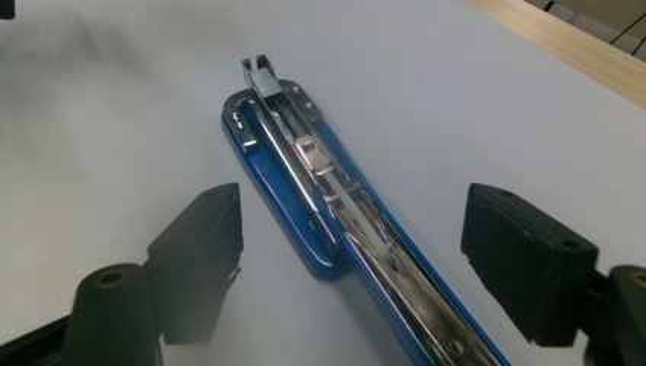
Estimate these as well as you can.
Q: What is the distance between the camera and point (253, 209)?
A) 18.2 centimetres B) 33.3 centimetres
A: A
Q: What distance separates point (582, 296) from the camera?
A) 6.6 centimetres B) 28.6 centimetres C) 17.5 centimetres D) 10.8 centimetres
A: A
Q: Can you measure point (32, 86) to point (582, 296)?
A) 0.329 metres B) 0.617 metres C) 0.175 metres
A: A
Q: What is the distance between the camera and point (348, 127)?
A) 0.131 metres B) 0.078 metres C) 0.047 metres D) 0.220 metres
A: D
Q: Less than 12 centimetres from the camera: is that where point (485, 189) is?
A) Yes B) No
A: A
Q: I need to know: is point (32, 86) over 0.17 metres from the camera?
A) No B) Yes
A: B
